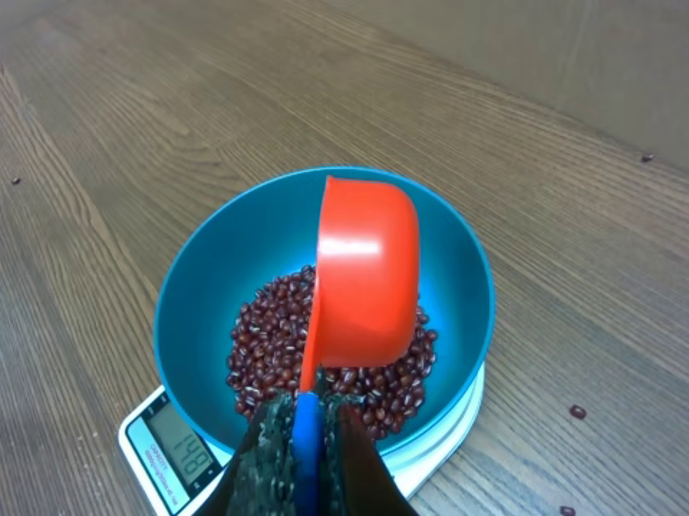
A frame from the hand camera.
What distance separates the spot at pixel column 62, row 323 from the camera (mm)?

365 millimetres.

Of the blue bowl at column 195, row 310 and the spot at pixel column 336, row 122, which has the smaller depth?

The blue bowl at column 195, row 310 is nearer the lens.

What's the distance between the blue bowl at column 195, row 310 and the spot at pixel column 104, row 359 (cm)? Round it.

Straight line: 13 centimetres.

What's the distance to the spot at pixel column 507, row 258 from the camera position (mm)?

Roughly 347 millimetres from the viewpoint.

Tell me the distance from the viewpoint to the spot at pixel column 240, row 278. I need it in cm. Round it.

It's 29 centimetres away.

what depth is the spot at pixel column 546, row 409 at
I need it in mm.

I'd estimate 283 millimetres.

